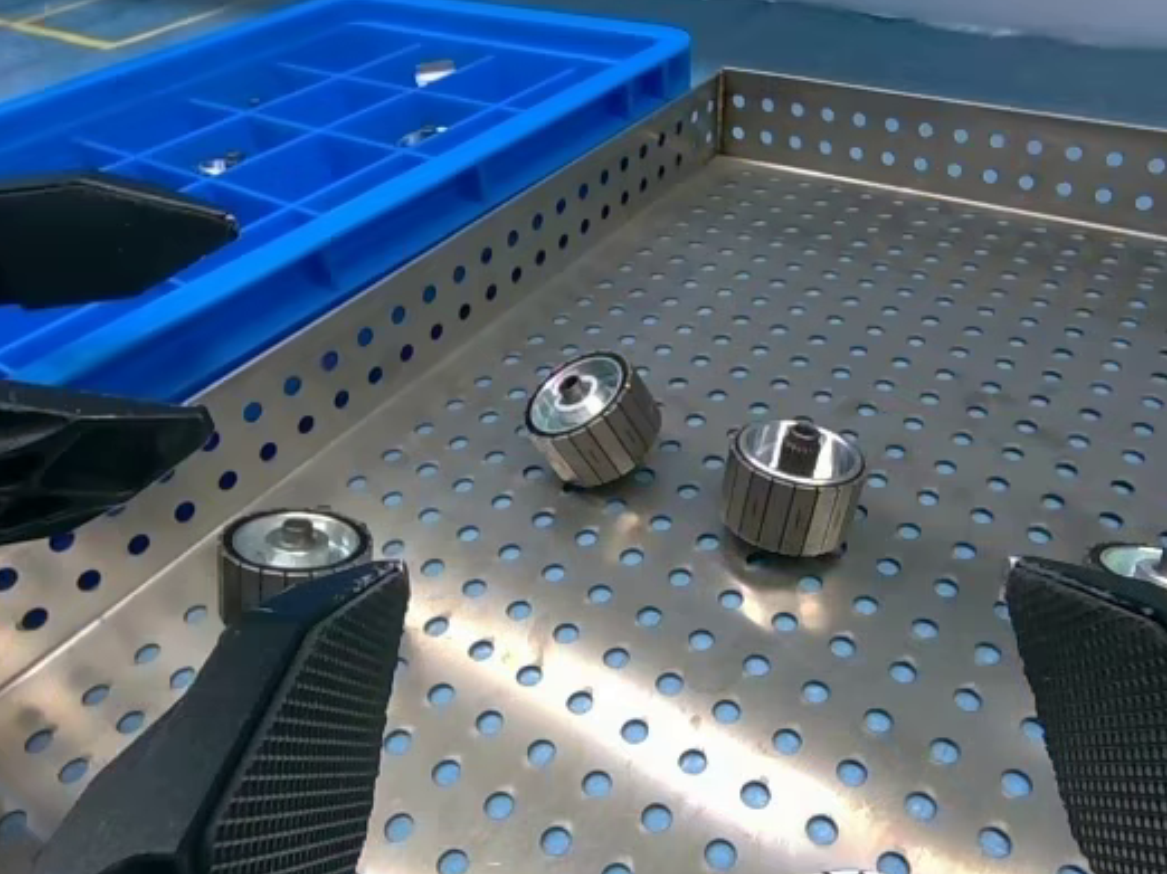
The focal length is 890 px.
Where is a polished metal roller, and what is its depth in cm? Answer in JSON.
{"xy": [276, 548], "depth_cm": 23.2}
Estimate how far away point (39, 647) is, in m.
0.238
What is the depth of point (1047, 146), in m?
0.378
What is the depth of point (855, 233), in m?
0.393
